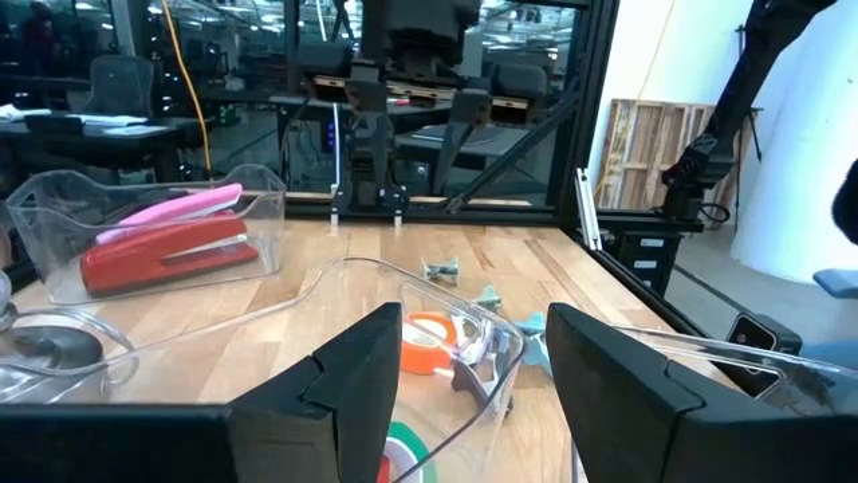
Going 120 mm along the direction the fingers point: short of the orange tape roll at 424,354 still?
Yes.
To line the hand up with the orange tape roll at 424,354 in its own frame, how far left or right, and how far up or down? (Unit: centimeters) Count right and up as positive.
-1.9, -16.6
